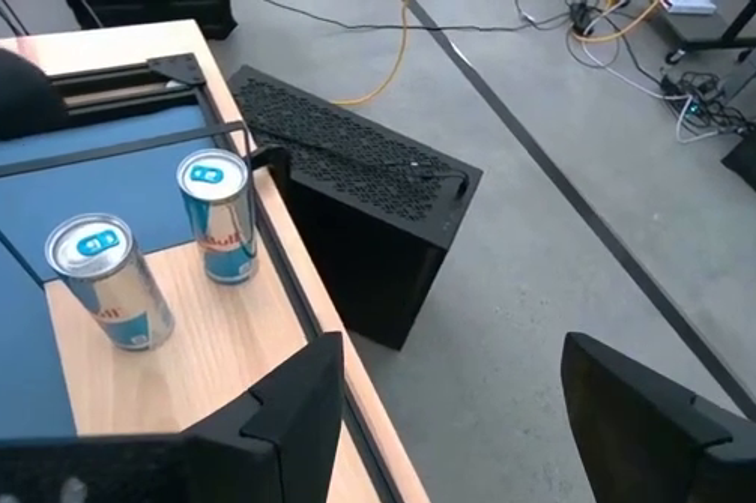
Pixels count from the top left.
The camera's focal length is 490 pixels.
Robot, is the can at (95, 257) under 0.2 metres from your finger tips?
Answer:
Nope.
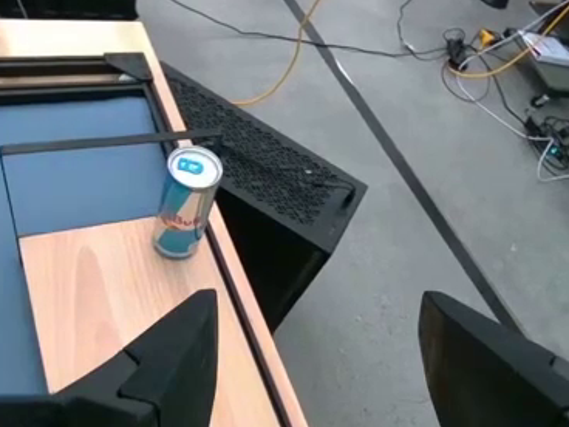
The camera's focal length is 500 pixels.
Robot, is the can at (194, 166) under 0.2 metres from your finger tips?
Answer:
Nope.
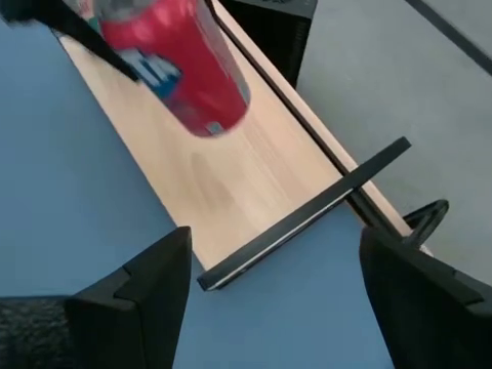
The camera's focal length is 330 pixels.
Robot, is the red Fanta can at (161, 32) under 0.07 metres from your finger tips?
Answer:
Nope.
